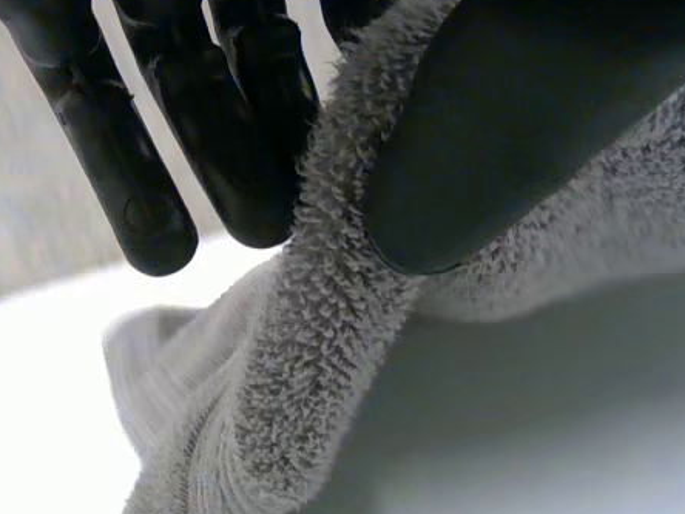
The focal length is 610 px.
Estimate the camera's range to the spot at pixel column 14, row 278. about 66.8cm
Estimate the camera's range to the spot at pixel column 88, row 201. about 66.2cm
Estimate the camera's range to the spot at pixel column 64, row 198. about 65.5cm
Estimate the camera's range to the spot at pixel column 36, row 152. about 63.4cm
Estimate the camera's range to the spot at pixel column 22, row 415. about 41.6cm
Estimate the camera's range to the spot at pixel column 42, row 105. about 62.1cm
